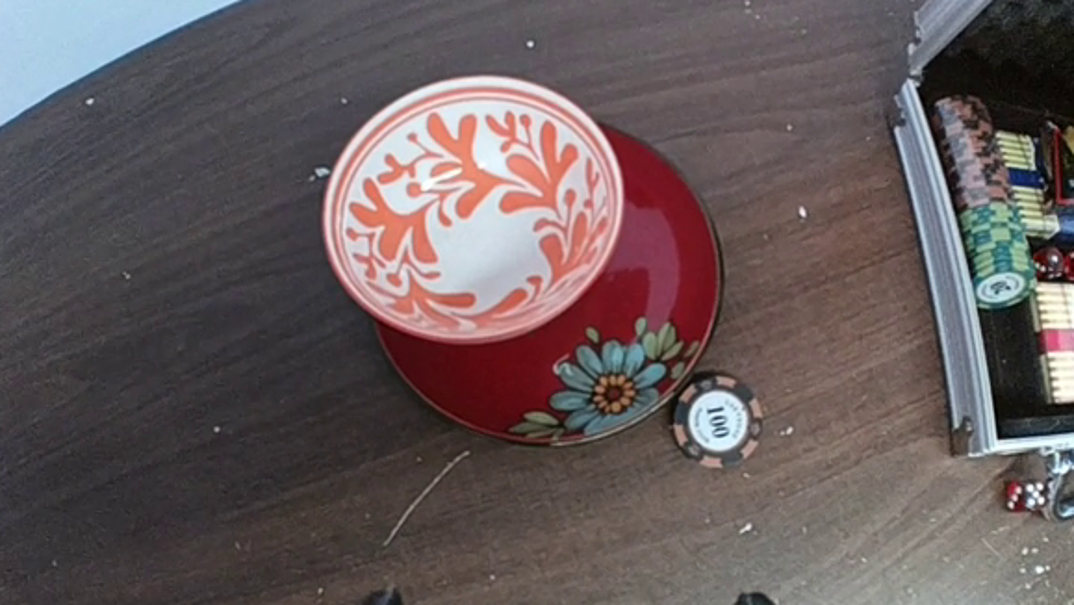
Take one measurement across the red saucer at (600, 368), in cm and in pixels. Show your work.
Actual span ≈ 14.5 cm
Edge pixels: (459, 420), (700, 203)
Span in the image = √((700 - 459)² + (420 - 203)²) = 324 px
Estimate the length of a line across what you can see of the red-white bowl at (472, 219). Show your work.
Actual span ≈ 11.4 cm
Edge pixels: (325, 209), (622, 209)
Span in the image = 622 - 325 = 297 px
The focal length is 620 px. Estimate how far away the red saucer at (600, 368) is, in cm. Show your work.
Depth = focal length · actual span / span in the image = 620 · 14.5 / 324 = 27.7 cm
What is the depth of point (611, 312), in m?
0.28
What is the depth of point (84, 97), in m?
0.34
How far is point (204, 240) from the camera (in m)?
0.30
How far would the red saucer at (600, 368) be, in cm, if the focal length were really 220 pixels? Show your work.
Depth = focal length · actual span / span in the image = 220 · 14.5 / 324 = 9.8 cm
